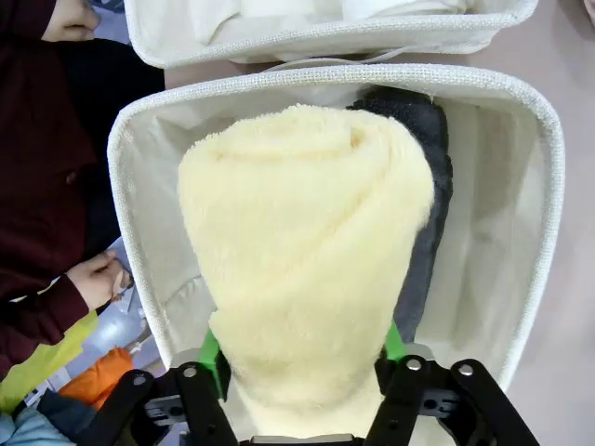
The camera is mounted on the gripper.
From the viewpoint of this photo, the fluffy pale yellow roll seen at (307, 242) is 86 mm away.
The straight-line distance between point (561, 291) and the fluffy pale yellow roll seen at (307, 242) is 295 mm.
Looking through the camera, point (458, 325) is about 274 mm away.
